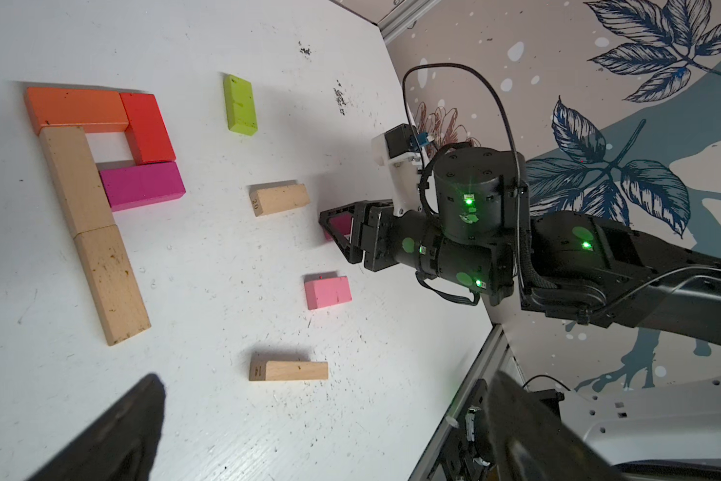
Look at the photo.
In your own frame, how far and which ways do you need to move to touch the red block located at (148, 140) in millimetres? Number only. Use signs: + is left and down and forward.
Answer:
[+149, -4, +209]
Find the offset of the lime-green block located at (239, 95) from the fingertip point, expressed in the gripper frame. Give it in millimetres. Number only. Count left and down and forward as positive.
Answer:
[+95, -18, +323]
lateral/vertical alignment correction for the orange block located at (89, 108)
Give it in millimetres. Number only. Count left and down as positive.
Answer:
[+181, -33]
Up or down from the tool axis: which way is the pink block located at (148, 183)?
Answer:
down
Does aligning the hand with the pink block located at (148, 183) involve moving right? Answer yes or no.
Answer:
No.
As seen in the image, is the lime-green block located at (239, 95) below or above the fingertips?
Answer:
Above.
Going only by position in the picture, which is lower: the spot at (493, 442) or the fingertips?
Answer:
The spot at (493, 442).
